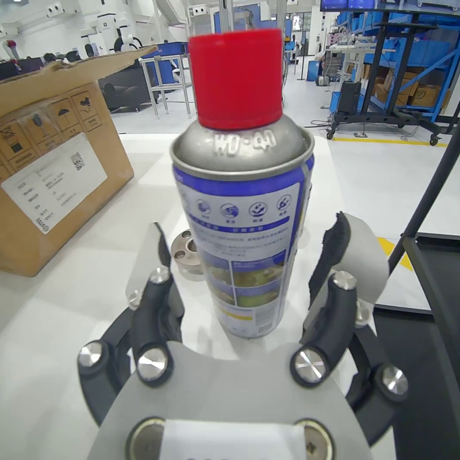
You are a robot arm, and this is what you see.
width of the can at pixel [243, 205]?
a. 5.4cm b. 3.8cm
a.
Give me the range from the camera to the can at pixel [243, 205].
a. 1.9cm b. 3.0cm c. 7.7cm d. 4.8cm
c.
